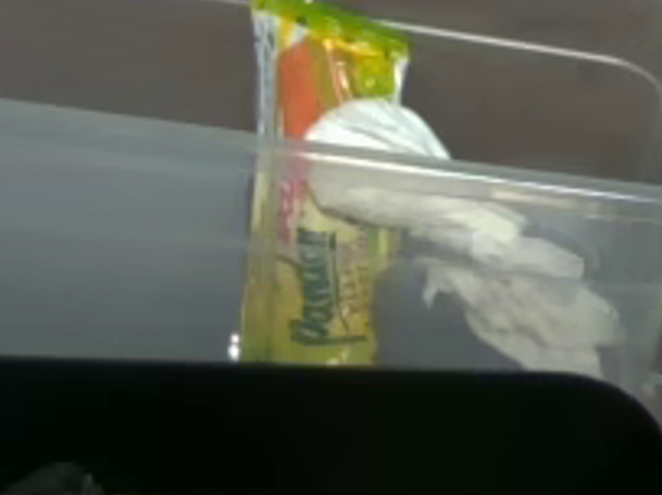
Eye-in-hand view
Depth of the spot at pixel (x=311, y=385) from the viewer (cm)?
27 centimetres
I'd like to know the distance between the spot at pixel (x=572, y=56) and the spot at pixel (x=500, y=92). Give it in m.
0.03 metres
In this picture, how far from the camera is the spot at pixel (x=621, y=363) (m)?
0.29 metres
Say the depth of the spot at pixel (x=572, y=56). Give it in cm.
35 centimetres
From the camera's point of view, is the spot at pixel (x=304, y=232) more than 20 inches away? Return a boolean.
False
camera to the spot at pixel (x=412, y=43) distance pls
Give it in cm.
36 centimetres
